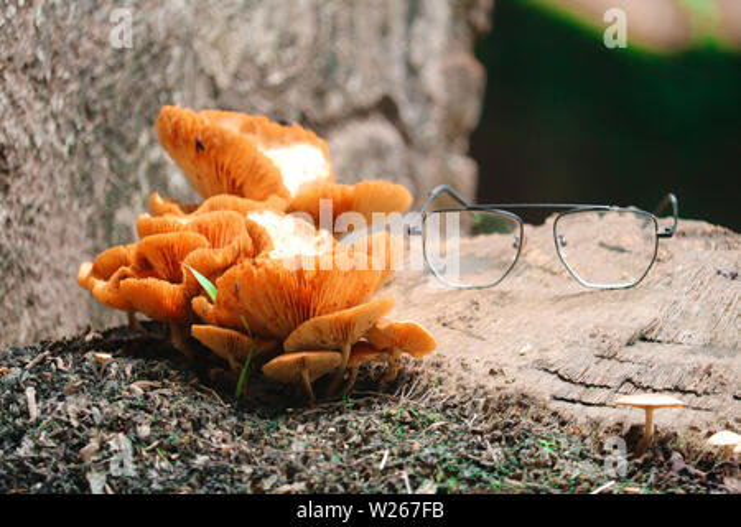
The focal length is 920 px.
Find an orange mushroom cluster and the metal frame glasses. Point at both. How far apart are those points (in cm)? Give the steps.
Orange mushroom cluster: at (259, 256), depth ≈ 40.1 cm
Metal frame glasses: at (559, 231), depth ≈ 54.1 cm
Difference across the image ≈ 16.0 cm
Depth difference = 54.1 - 40.1 = 14.0 cm
Distance = sqrt(difference across the image^2 + depth difference^2) = sqrt(16.0^2 + 14.0^2) = 21.3 cm
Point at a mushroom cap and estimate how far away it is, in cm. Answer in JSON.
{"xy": [242, 153], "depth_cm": 46.8}
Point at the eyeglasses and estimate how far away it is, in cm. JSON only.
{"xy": [575, 241], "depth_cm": 54.4}
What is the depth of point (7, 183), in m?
0.455
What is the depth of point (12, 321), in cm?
46.8
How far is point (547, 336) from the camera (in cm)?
45.1
